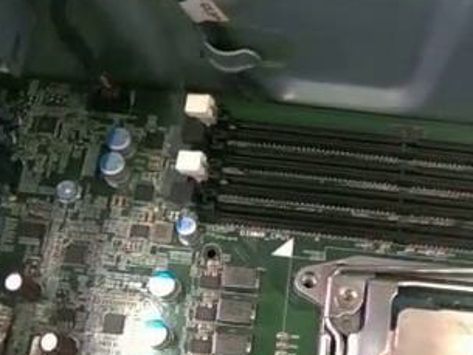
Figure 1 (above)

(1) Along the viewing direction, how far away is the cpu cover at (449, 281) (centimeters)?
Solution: 18.8 centimeters
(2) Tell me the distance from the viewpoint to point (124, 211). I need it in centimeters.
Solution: 20.8 centimeters
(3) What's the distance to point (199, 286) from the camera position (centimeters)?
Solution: 19.5 centimeters
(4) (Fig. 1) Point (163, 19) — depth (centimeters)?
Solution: 19.1 centimeters
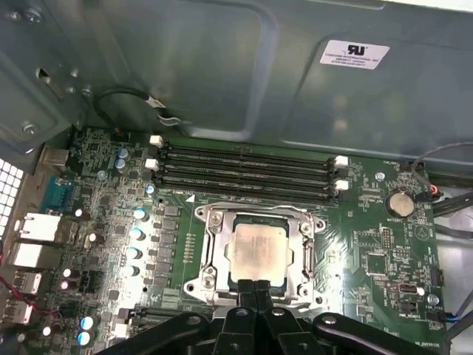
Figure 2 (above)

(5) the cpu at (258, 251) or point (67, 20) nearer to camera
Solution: Point (67, 20)
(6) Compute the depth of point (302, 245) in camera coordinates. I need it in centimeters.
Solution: 22.0 centimeters
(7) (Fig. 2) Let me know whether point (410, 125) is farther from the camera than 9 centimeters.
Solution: Yes
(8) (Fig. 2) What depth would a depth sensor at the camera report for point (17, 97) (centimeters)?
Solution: 15.2 centimeters
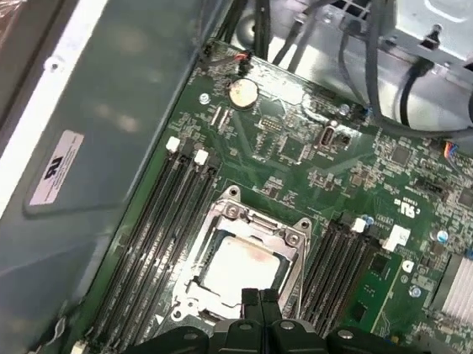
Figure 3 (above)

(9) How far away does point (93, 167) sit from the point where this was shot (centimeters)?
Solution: 15.6 centimeters
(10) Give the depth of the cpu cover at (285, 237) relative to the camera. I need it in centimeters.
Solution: 23.1 centimeters
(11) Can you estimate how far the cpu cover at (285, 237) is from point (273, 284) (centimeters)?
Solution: 3.3 centimeters
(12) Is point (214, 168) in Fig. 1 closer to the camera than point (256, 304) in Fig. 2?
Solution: No
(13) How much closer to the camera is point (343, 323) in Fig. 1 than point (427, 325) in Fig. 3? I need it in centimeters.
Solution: 5.2 centimeters
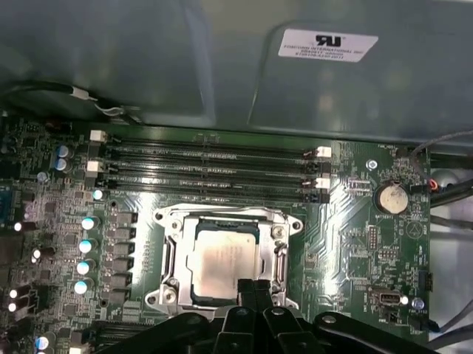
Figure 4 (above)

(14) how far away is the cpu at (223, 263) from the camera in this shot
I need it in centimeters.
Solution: 19.1 centimeters
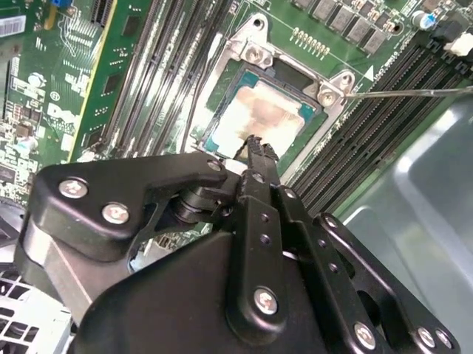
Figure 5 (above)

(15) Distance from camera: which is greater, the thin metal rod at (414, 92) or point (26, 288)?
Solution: Point (26, 288)
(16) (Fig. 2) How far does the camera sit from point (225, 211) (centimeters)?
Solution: 22.7 centimeters
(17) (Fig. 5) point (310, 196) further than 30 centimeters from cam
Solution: No
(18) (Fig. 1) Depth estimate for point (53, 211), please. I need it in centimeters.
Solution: 20.9 centimeters
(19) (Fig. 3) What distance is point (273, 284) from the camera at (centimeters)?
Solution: 23.0 centimeters
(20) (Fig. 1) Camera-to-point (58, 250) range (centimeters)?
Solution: 20.4 centimeters
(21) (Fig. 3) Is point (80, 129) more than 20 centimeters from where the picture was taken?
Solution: No
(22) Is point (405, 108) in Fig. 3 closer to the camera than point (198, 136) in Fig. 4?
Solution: No
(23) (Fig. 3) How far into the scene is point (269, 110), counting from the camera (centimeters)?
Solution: 24.0 centimeters
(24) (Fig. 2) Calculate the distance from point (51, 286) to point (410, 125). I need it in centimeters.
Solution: 27.6 centimeters
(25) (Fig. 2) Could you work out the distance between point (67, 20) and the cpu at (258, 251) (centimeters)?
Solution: 18.0 centimeters
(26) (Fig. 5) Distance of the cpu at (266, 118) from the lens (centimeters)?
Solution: 16.4 centimeters
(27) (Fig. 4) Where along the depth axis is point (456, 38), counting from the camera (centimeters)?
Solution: 8.9 centimeters
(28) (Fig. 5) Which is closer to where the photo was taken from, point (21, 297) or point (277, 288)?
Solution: Point (277, 288)
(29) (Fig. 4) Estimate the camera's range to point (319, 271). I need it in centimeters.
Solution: 20.0 centimeters
